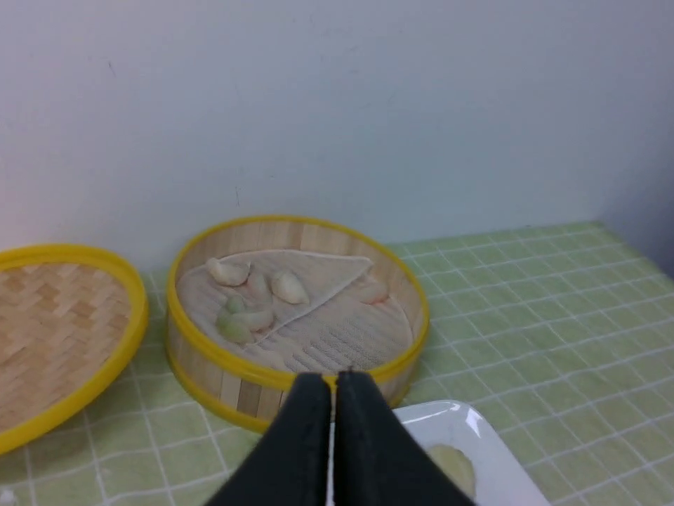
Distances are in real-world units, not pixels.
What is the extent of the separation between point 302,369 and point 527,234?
0.498 m

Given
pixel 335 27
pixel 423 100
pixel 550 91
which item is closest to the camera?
pixel 335 27

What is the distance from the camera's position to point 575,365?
715 mm

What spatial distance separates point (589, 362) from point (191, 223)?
473mm

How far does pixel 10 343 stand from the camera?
1.820 feet

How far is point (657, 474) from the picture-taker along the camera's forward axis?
0.604m

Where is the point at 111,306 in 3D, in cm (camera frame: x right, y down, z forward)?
(-20.0, 4.7, 56.0)

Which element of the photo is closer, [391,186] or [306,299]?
[306,299]

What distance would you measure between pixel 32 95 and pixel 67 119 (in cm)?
3.5

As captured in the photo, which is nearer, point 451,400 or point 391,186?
point 451,400

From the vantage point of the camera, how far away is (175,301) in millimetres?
566

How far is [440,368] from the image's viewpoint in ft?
2.191

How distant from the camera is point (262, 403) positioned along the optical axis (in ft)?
1.749

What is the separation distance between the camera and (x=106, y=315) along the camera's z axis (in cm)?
55.0

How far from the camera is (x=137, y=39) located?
55.7 centimetres

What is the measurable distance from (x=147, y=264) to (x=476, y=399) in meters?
0.382

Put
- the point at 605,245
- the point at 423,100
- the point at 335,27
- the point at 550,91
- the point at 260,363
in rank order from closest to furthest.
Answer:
the point at 260,363 < the point at 335,27 < the point at 423,100 < the point at 550,91 < the point at 605,245

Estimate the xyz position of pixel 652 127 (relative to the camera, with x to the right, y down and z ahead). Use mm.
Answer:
(464, -184, 952)

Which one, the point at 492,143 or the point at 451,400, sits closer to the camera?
the point at 451,400

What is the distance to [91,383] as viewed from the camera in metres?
0.458

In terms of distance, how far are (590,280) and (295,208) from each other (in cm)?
42.3

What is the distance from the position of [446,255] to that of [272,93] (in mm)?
342

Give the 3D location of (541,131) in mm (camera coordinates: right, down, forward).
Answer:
(271, -162, 853)
